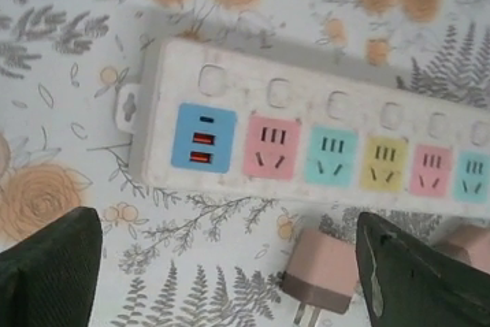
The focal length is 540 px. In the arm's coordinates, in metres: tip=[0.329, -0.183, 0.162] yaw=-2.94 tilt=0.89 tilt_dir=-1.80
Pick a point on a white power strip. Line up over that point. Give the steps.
White power strip: pixel (229, 121)
Spot straight below the gripper: (94, 166)
Error right in the image: about 0.066 m
Error up in the image: about 0.024 m
Image right, in the arm's axes = (cos(yaw), sin(yaw)) = (cos(-2.94), sin(-2.94)) = (-0.980, -0.200)
Image up, in the arm's axes = (-sin(yaw), cos(yaw)) = (0.200, -0.980)
Move = error right * image right + error up * image up = 0.066 * (-0.980, -0.200) + 0.024 * (0.200, -0.980) = (-0.060, -0.037) m
Target = tip + move = (0.329, -0.183) + (-0.060, -0.037) = (0.269, -0.220) m
Length of the move = sqrt((-0.060)^2 + (-0.037)^2) = 0.070 m
Already lined up (within 0.02 m)? 0.070 >= 0.02, so no
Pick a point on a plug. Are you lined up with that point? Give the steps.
Plug: pixel (319, 278)
Spot straight below the gripper: (94, 166)
Error right in the image: about 0.131 m
Error up in the image: about -0.075 m
Image right, in the arm's axes = (cos(yaw), sin(yaw)) = (cos(-2.94), sin(-2.94)) = (-0.980, -0.200)
Image up, in the arm's axes = (-sin(yaw), cos(yaw)) = (0.200, -0.980)
Move = error right * image right + error up * image up = 0.131 * (-0.980, -0.200) + (-0.075) * (0.200, -0.980) = (-0.143, 0.047) m
Target = tip + move = (0.329, -0.183) + (-0.143, 0.047) = (0.186, -0.136) m
Length of the move = sqrt((-0.143)^2 + 0.047^2) = 0.151 m
Lined up (within 0.02 m)? 0.151 >= 0.02, so no
